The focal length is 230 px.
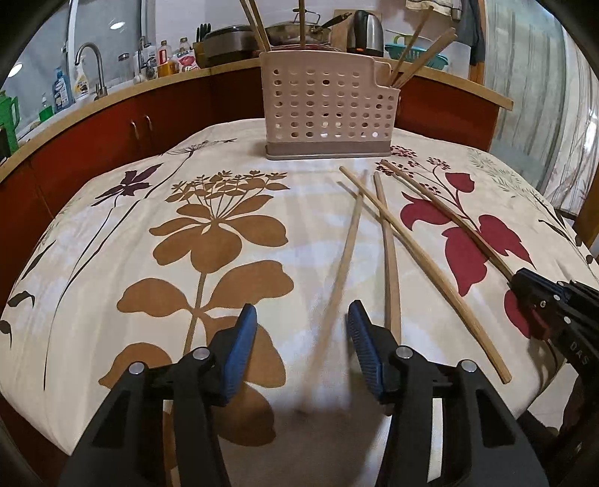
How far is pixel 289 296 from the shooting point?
0.459ft

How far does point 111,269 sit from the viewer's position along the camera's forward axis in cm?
15.2

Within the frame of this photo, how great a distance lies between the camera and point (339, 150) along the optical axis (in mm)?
289

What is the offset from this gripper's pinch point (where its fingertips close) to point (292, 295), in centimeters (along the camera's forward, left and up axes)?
(0.9, 0.5, 0.8)

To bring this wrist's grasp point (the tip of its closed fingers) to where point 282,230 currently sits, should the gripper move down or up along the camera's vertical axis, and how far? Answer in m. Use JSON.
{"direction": "up", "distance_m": 0.052}

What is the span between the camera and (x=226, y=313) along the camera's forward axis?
13.0 cm

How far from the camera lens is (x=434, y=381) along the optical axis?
0.202ft

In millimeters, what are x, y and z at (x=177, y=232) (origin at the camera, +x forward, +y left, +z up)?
(185, 111, 18)

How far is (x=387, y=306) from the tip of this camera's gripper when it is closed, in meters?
0.054

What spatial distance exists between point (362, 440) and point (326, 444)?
0.017 metres

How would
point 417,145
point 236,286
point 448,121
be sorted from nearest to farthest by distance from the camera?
point 236,286
point 417,145
point 448,121

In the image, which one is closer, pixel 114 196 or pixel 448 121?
pixel 114 196

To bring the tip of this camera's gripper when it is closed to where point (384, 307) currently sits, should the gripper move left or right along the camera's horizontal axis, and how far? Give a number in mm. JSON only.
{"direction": "right", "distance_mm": 52}

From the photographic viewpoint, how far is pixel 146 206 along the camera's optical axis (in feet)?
0.722

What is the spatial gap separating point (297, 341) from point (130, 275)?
143 millimetres

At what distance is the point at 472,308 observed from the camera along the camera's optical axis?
0.126 metres

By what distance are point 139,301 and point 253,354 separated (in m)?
0.095

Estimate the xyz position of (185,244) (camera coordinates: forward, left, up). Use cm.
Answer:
(17.3, 9.6, 0.6)

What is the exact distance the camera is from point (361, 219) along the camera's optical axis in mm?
193

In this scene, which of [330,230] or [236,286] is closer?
[236,286]

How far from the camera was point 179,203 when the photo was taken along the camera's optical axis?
21.9 cm

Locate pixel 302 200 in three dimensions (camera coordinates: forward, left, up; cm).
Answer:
(21.5, -0.1, 4.9)

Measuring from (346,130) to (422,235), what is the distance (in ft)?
0.585

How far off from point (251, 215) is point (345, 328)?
5.04 inches

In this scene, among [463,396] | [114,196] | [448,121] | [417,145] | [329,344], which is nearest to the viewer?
[463,396]

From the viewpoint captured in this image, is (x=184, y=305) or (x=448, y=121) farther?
(x=448, y=121)

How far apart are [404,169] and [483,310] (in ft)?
0.721
